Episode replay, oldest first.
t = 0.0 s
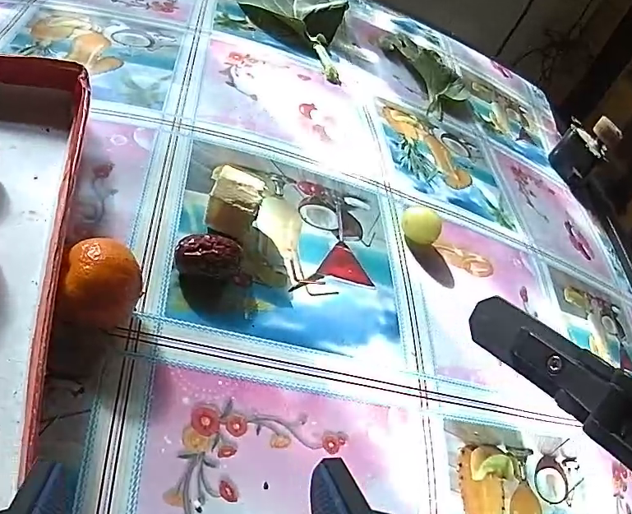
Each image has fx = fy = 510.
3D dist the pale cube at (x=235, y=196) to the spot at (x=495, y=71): 520 mm.
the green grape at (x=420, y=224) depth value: 302 mm.
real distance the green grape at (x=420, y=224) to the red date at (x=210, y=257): 141 mm.
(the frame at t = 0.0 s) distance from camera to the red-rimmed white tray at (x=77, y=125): 230 mm.
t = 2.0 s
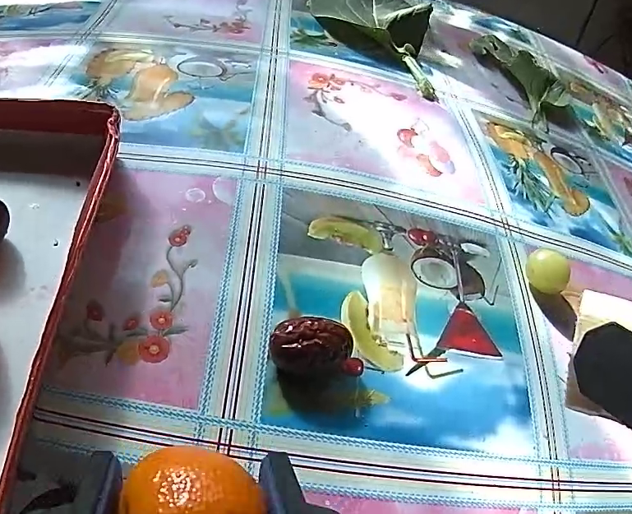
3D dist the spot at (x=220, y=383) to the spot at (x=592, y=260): 244 mm.
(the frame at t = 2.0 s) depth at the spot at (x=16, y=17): 345 mm.
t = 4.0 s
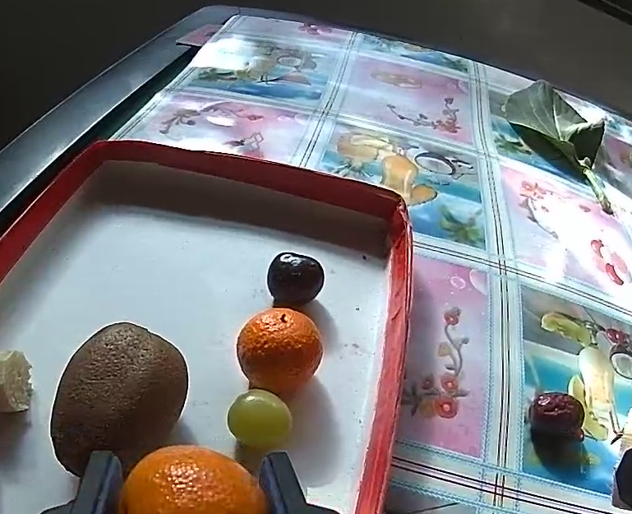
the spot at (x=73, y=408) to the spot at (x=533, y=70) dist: 1339 mm.
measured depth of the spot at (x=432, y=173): 375 mm.
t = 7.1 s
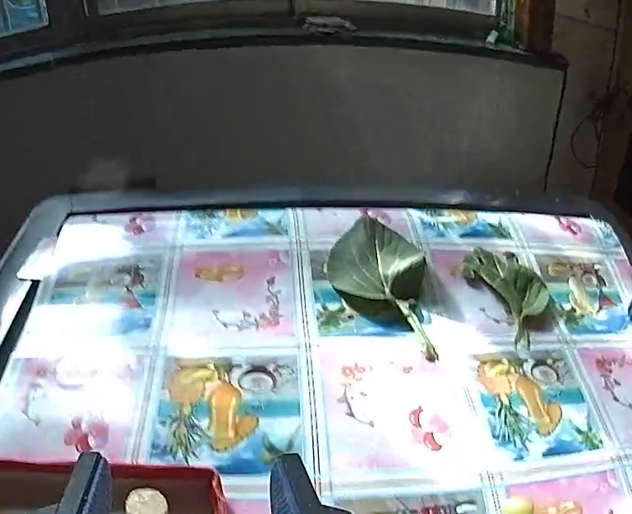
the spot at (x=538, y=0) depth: 1162 mm.
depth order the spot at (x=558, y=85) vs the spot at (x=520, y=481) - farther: The spot at (x=558, y=85).
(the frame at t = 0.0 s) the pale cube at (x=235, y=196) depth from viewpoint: 231 mm.
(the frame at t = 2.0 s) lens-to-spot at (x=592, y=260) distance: 289 mm.
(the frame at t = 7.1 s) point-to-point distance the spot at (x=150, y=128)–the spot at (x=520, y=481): 1151 mm.
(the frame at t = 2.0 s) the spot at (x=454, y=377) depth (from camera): 204 mm.
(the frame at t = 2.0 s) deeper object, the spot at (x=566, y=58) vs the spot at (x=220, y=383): The spot at (x=566, y=58).
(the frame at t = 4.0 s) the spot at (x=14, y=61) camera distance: 1304 mm.
